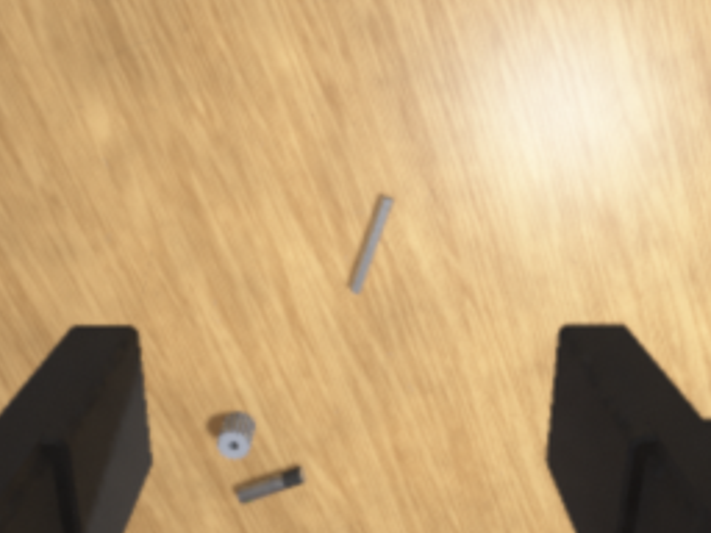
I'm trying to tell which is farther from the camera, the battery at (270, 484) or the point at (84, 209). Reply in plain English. The farther one is the battery at (270, 484).
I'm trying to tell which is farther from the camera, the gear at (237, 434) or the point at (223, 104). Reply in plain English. The farther one is the gear at (237, 434).
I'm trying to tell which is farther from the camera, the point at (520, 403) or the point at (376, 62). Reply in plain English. The farther one is the point at (520, 403).
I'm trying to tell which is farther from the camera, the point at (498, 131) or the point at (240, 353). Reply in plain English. The farther one is the point at (240, 353).
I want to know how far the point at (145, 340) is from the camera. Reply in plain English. Around 39.8 centimeters.
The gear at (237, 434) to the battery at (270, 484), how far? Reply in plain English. 4.9 centimeters
